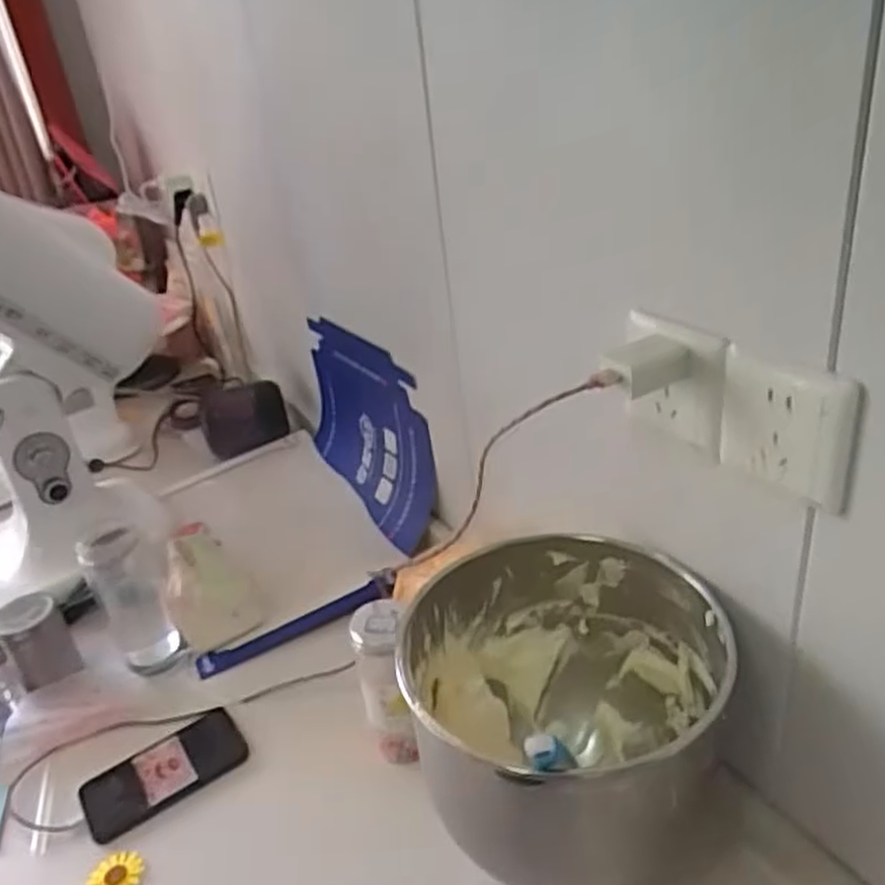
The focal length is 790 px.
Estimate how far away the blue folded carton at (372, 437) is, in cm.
108.3
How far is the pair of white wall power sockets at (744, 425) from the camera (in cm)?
49.9
